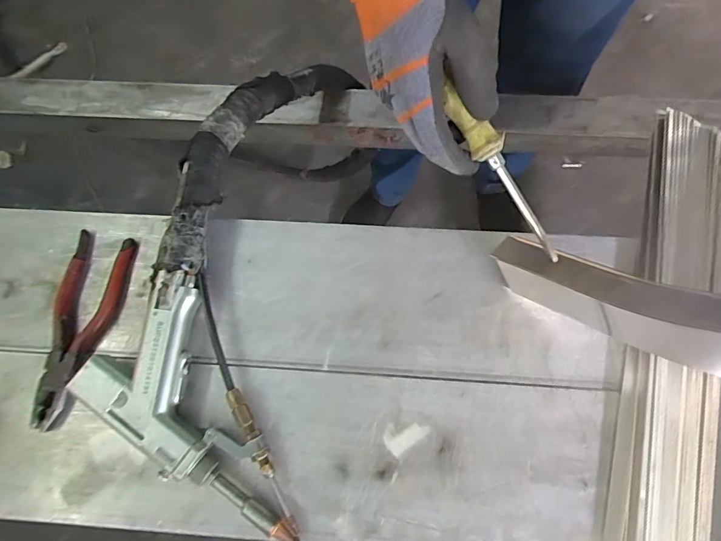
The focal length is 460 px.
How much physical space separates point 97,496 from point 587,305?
495 mm

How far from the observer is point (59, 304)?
463mm

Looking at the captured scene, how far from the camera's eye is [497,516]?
0.409 m

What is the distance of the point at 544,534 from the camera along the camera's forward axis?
0.404 m

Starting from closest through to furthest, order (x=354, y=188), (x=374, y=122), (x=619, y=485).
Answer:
1. (x=619, y=485)
2. (x=374, y=122)
3. (x=354, y=188)

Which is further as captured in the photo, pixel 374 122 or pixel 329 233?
pixel 374 122

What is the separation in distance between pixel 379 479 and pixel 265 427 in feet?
0.381

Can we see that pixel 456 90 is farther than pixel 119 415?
No

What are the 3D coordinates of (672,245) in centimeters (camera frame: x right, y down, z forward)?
(30.3, -2.4, 44.7)

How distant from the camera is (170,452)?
40.0cm

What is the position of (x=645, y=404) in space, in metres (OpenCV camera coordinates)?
(0.257, 0.121, 0.415)

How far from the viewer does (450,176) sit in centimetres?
115.5

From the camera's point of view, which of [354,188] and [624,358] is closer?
[624,358]

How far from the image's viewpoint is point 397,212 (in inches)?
43.71

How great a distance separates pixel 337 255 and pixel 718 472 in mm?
393

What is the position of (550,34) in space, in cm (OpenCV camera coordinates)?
(26.0, -32.4, 63.1)

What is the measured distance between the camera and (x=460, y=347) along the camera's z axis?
0.450 m

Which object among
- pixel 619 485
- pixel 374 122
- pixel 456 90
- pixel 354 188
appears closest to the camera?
pixel 456 90

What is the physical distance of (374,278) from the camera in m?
0.468

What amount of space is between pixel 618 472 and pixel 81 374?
0.484 metres

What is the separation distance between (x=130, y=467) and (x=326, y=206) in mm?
894

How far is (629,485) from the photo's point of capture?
0.401 m

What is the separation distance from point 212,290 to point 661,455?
442 mm
